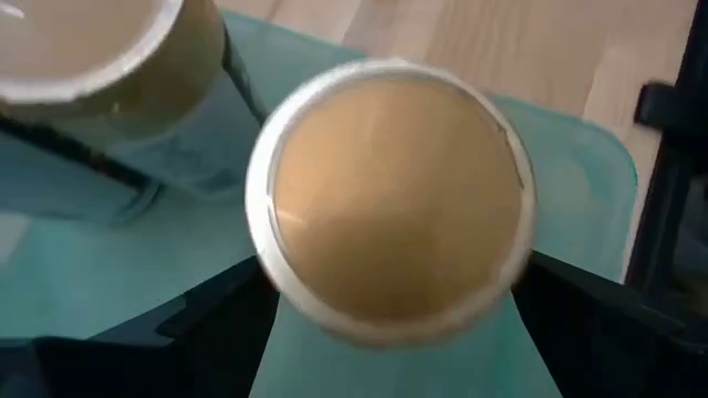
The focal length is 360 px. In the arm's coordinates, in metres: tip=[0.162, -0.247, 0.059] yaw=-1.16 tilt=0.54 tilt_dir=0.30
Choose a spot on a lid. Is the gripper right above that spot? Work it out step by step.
Lid: at (393, 205)
Going straight down, the gripper lands at: (390, 265)
Gap right in the image ≈ -0.005 m
Gap up in the image ≈ 0.012 m
Image right, in the arm's axes = (cos(yaw), sin(yaw)) = (cos(-1.16), sin(-1.16)) = (0.399, -0.917)
Image up, in the arm's axes = (-sin(yaw), cos(yaw)) = (0.917, 0.399)
Move = gap right × image right + gap up × image up = -0.005 × (0.399, -0.917) + 0.012 × (0.917, 0.399) = (0.009, 0.009) m
New position = tip + move = (0.162, -0.247) + (0.009, 0.009) = (0.171, -0.238) m
Distance to move = √(0.009² + 0.009²) = 0.013 m
Lined up (within 0.02 m)? 0.013 < 0.02, so yes
